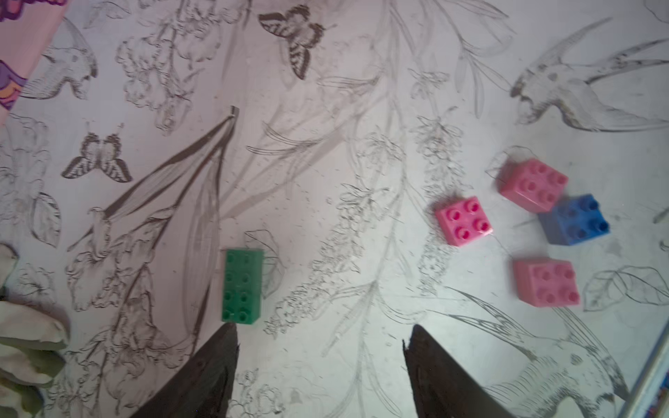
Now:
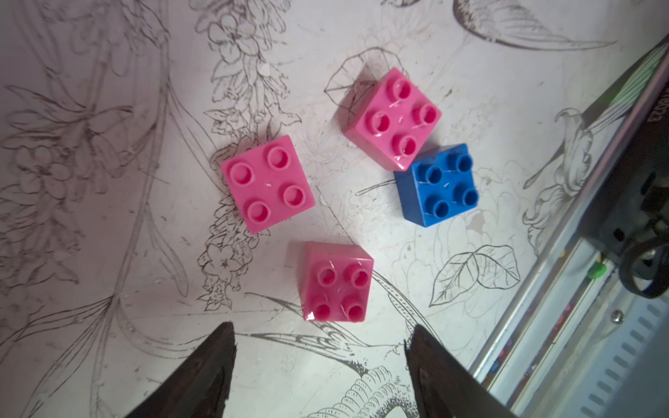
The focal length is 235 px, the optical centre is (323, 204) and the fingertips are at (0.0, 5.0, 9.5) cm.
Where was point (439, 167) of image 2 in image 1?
[574, 208]
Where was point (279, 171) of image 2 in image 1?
[473, 213]
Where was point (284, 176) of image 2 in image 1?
[476, 216]
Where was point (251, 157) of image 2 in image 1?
[458, 207]
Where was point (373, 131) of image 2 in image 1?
[526, 190]
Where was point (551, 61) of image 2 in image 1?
[652, 135]
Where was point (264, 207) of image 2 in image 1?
[467, 231]
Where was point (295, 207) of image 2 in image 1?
[483, 231]
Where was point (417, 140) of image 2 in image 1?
[555, 193]
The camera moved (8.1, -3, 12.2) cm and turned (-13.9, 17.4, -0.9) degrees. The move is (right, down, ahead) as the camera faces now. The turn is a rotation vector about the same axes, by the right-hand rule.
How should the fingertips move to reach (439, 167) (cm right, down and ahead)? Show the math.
In image 1: (574, 208)
Lens distortion: small
Corrected for the turn = (574, 208) rotated by (13.9, -17.4, 0.9) degrees = (459, 158)
Disparity in x = 459 − 439 = 20 px
Pixels from centre = 459 − 323 = 136 px
Depth = (focal length × move right − pixels from centre × move ahead) ÷ disparity = (235 × 8.1 − 136 × 12.2) ÷ 20 = (1903.5 − 1659.2) ÷ 20 = 244.3 ÷ 20 = 12.2 cm
Right of the camera = (x − centre x) × depth ÷ focal length = (439 − 323) × 12.2 ÷ 235 = 6.0 cm
Down from the camera = (y − centre y) × depth ÷ focal length = (167 − 204) × 12.2 ÷ 235 = -1.9 cm
Offset = (right, down, depth) − fingertips = (6.0, -1.9, 12.2) − (0.0, 5.0, 9.5) = (6.0, -6.9, 2.7) cm
Would closing now pinch that exact spot? no
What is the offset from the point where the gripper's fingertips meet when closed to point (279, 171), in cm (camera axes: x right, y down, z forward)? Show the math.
In image 1: (473, 213)
Lens distortion: small
Corrected for the turn = (473, 213) rotated by (13.9, -17.4, 0.9) degrees = (388, 159)
Disparity in x = 388 − 279 = 109 px
Pixels from centre = 388 − 323 = 65 px
Depth = (focal length × move right − pixels from centre × move ahead) ÷ disparity = (235 × 8.1 − 65 × 12.2) ÷ 109 = (1903.5 − 793) ÷ 109 = 1110.5 ÷ 109 = 10.2 cm
Right of the camera = (x − centre x) × depth ÷ focal length = (279 − 323) × 10.2 ÷ 235 = -1.9 cm
Down from the camera = (y − centre y) × depth ÷ focal length = (171 − 204) × 10.2 ÷ 235 = -1.4 cm
Offset = (right, down, depth) − fingertips = (-1.9, -1.4, 10.2) − (0.0, 5.0, 9.5) = (-1.9, -6.4, 0.7) cm
Would closing now pinch that exact spot? no
